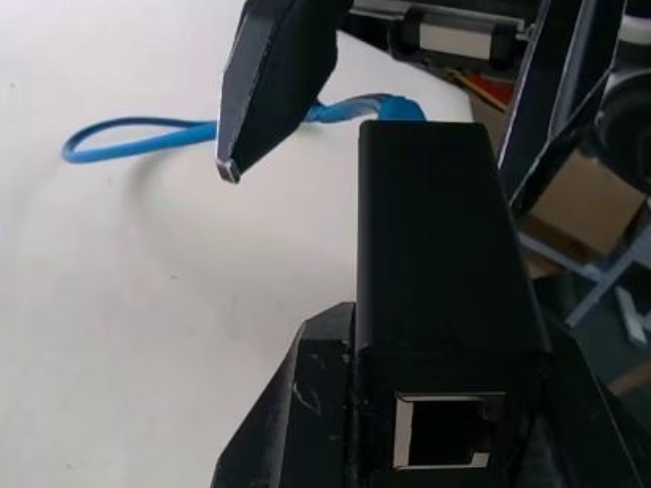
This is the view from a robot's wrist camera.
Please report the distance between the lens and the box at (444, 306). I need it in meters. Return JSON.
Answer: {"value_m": 0.069}
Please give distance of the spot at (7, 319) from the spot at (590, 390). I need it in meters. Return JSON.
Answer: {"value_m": 0.246}
